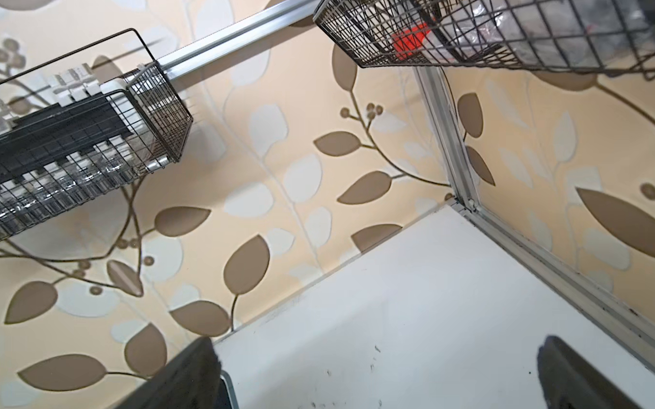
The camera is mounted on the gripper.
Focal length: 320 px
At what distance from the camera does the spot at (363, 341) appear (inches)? About 18.2 inches.
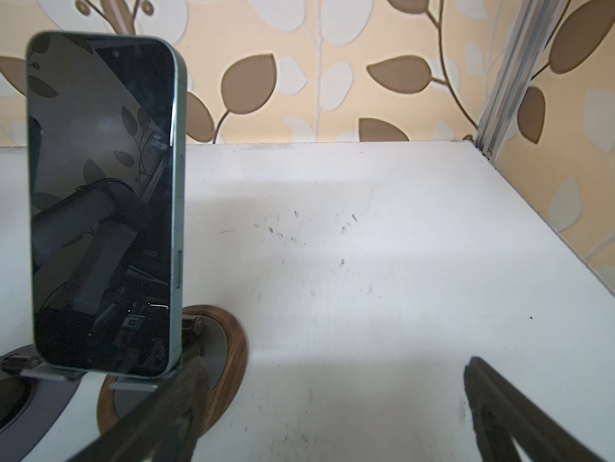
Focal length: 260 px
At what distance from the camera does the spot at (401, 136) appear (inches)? About 18.4 inches.
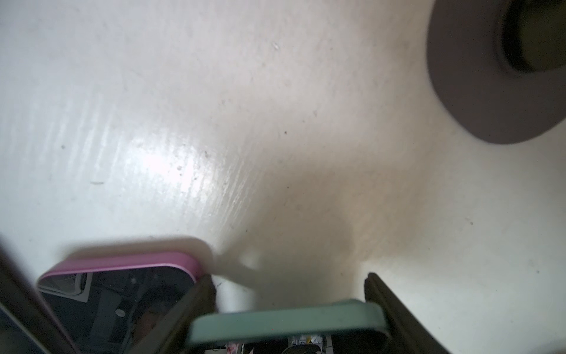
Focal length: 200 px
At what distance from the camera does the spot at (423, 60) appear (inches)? About 3.1 inches.
